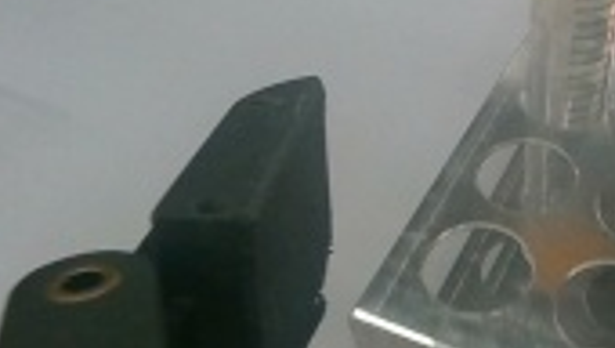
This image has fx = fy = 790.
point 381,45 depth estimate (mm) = 299
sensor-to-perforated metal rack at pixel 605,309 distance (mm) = 123
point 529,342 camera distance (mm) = 121
